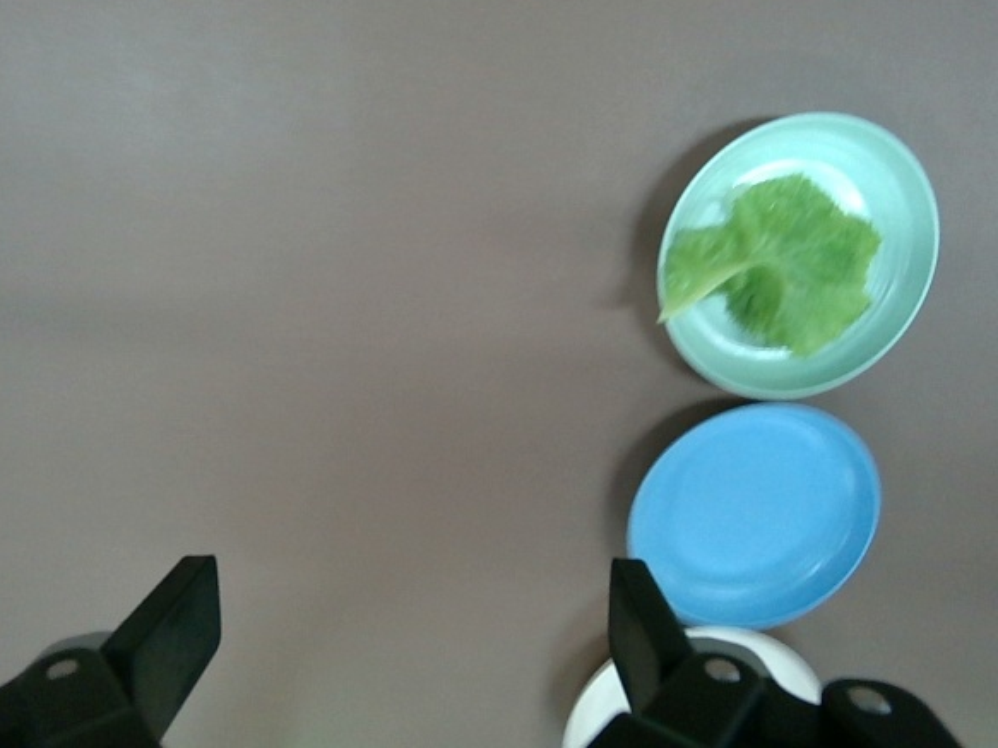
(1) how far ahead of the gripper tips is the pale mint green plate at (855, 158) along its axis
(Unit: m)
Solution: 0.306 m
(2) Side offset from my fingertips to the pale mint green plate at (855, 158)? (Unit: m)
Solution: right 0.286 m
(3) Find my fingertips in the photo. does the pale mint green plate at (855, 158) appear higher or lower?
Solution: higher
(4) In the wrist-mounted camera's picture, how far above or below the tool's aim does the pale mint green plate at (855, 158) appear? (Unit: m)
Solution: up 0.165 m
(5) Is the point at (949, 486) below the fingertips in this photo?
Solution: no
